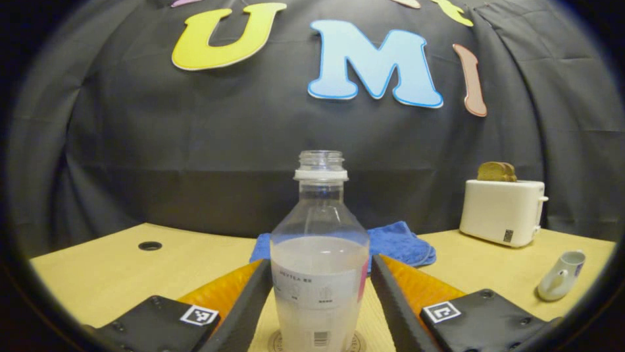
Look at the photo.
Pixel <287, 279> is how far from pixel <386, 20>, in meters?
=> 0.782
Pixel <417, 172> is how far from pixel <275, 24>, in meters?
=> 0.619
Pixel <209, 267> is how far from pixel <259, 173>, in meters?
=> 0.254
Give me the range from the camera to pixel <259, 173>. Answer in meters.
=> 0.463
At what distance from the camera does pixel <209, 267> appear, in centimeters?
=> 31.1
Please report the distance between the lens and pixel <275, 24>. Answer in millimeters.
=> 453
